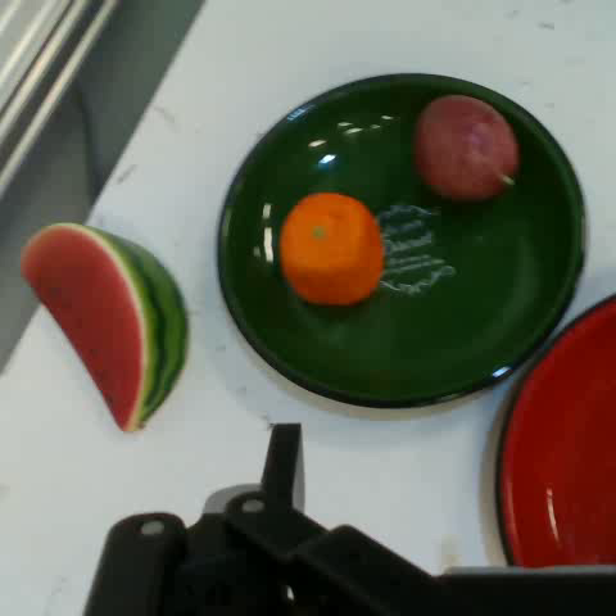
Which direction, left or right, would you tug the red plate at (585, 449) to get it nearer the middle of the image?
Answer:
left
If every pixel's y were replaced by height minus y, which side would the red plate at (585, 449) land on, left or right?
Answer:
right
